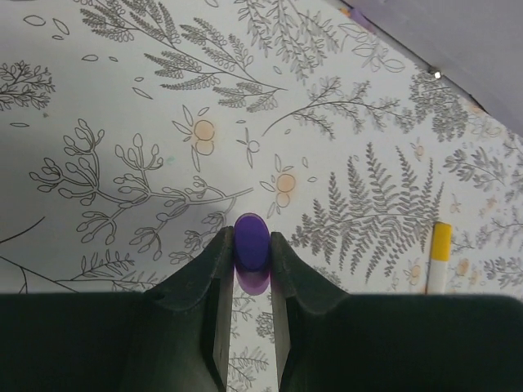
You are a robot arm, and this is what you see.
(1) Is the spot at pixel column 129, row 186 farther from the camera than the spot at pixel column 244, row 131?
[A] Yes
[B] No
Solution: [B]
(2) Is the spot at pixel column 255, row 326 farther from the camera than the spot at pixel column 22, row 70?
[A] Yes
[B] No
Solution: [A]
(3) Is the spot at pixel column 355, row 264 farther from the camera than the small purple pen cap seen at column 252, row 242?
[A] No
[B] Yes
Solution: [B]
(4) Is the spot at pixel column 223, row 219 out past 0.3 metres from the camera?
[A] Yes
[B] No
Solution: [B]
(5) how far away is the spot at pixel column 133, row 236 from the camera in this shot
[A] 0.152 metres
[B] 0.048 metres
[C] 0.271 metres
[D] 0.085 metres
Solution: [A]
(6) Let me check the distance from the spot at pixel column 255, row 326 to the spot at pixel column 355, row 264.
[A] 0.173 metres
[B] 0.084 metres
Solution: [B]
